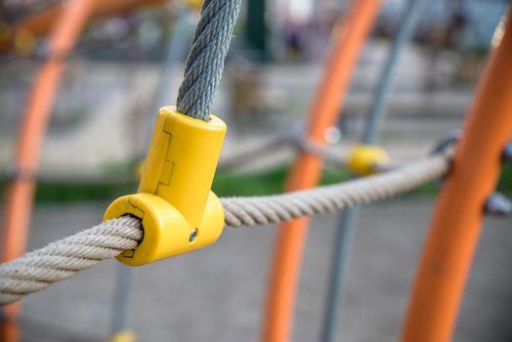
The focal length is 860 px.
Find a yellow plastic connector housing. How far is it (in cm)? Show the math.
Position in the image: (176, 189)
Endpoints: (152, 261), (195, 120)
Apparent size = √((195 − 152)² + (261 − 120)²) = 147 px
Real size ≈ 7.0 cm
Depth = focal length × real size / apparent size = 860 × 7.0 / 147 = 41.0 cm
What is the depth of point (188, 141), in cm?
40.2
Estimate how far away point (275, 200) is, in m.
0.506
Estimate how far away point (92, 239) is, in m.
0.412
